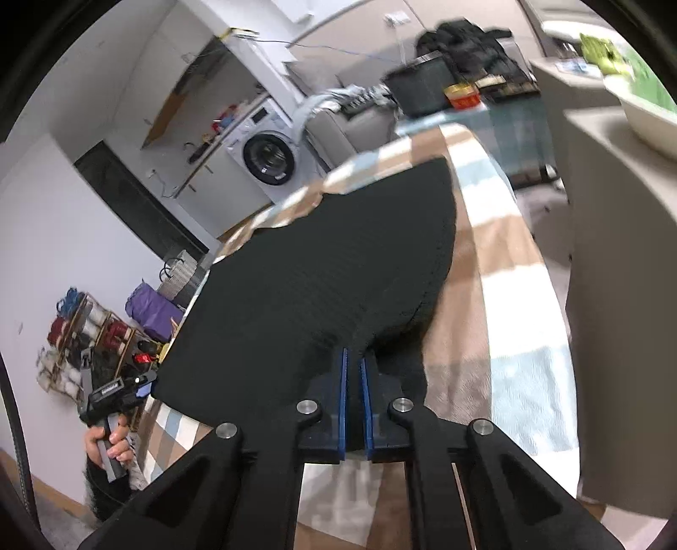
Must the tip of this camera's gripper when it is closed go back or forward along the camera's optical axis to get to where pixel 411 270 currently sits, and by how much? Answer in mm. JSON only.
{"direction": "forward", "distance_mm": 74}

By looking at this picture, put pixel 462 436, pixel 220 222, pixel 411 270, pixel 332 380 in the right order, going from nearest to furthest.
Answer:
1. pixel 462 436
2. pixel 332 380
3. pixel 411 270
4. pixel 220 222

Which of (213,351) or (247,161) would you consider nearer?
(213,351)

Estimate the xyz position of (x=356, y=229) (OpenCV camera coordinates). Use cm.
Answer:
(1.0, -6.6, 29.0)

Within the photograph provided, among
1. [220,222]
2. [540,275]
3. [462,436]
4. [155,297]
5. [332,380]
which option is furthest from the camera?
[220,222]

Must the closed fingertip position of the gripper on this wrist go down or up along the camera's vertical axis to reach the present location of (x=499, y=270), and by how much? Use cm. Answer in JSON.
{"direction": "up", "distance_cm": 5.0}

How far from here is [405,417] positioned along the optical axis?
73 millimetres

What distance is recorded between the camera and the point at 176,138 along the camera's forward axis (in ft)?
7.277

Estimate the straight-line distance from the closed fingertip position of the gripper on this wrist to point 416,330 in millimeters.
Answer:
66

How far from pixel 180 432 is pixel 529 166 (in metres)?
1.143

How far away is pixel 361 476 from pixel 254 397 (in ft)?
0.423

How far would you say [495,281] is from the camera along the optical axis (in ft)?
0.541

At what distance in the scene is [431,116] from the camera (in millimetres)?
742

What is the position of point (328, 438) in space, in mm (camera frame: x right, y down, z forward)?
(-6, 46, 70)

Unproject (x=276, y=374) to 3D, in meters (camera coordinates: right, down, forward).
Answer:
(-0.063, 0.077, 0.216)

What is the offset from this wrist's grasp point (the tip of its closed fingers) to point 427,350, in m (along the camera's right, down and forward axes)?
(0.053, 0.005, 0.037)

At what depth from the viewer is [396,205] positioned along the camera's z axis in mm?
279

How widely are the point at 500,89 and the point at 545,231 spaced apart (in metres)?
0.481

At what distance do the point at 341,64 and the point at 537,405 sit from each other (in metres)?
2.441

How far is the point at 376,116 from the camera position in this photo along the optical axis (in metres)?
1.287

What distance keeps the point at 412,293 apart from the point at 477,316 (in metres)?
0.050

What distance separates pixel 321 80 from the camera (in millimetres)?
1526

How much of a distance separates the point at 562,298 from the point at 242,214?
2.848 meters

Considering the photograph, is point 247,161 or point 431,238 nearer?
point 431,238

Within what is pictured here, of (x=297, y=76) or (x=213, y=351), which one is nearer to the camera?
(x=213, y=351)

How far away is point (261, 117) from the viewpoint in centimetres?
162.1

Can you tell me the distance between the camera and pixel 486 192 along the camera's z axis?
0.222m
